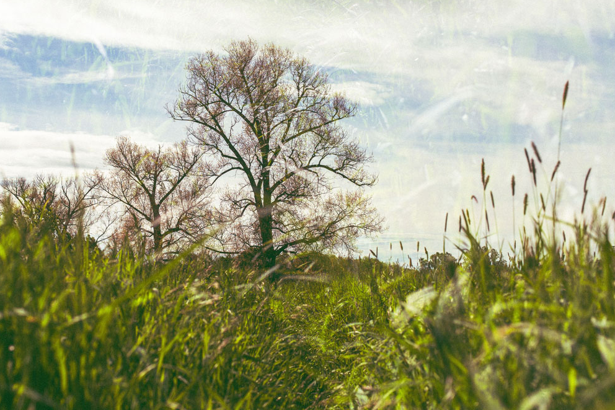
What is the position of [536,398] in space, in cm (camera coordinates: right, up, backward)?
(71, -60, -121)

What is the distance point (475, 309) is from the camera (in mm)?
2436

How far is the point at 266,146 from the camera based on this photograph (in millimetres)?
19527

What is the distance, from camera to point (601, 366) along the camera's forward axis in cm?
156

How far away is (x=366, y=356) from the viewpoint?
10.1ft

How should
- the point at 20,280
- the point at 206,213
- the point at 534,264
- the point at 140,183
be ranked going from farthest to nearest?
the point at 140,183 → the point at 206,213 → the point at 534,264 → the point at 20,280

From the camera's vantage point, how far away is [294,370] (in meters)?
3.86

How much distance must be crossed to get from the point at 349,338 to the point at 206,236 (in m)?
3.81

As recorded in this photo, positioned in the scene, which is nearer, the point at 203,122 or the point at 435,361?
the point at 435,361

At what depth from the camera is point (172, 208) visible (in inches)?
880

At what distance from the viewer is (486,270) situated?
8.71 feet

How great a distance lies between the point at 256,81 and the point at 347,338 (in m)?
16.5

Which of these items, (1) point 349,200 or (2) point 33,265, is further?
(1) point 349,200

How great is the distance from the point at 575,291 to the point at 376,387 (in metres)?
1.51

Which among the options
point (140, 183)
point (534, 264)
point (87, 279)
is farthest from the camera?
point (140, 183)

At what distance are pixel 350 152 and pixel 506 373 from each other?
61.0 ft

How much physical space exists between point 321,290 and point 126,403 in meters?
6.33

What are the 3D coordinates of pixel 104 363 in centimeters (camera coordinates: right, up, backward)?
(-94, -74, -180)

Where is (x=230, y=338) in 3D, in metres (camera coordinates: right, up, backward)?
(-0.46, -0.79, -2.29)

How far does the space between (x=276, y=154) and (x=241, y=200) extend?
114 inches

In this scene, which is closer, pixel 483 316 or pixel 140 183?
pixel 483 316

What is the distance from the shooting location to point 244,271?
5.73 metres

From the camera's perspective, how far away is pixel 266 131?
1970 cm
